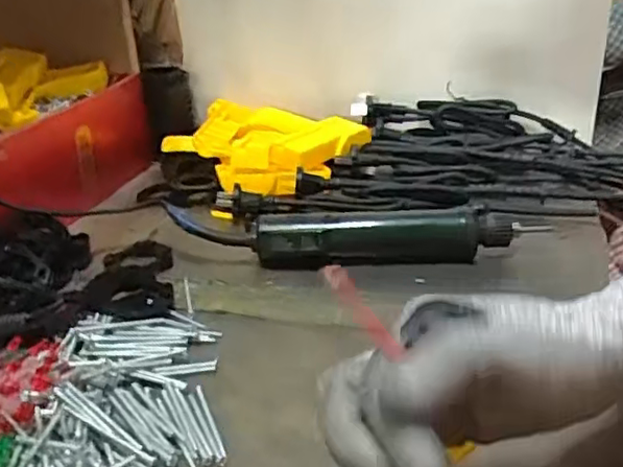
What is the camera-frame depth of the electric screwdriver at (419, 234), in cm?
54.8
